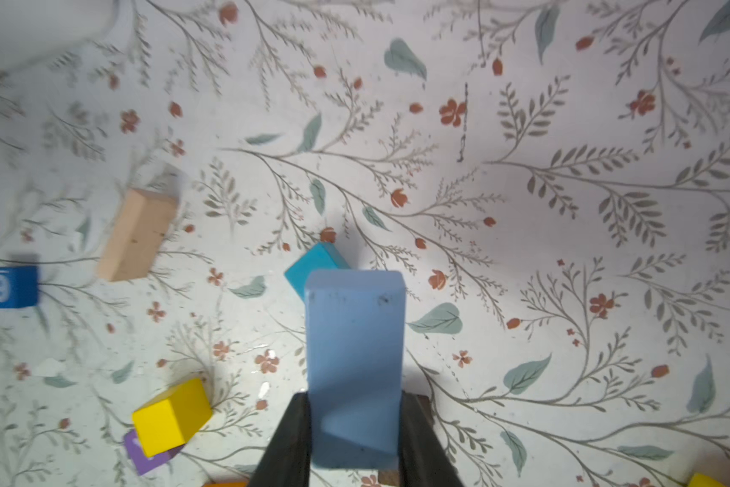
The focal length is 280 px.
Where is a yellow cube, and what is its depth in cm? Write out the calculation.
Pixel: (175, 412)
Edge pixels: (162, 393), (183, 443)
Size in pixels = √((183 - 162)² + (443 - 393)²) = 54 px
Actual size ≈ 3.3 cm
Distance = focal length × actual size / size in pixels = 280 × 3.3 / 54 = 17.1 cm
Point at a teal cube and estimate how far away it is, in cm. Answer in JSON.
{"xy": [322, 257], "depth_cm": 16.5}
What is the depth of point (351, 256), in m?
0.193
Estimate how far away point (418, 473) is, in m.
0.066
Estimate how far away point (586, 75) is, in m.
0.171
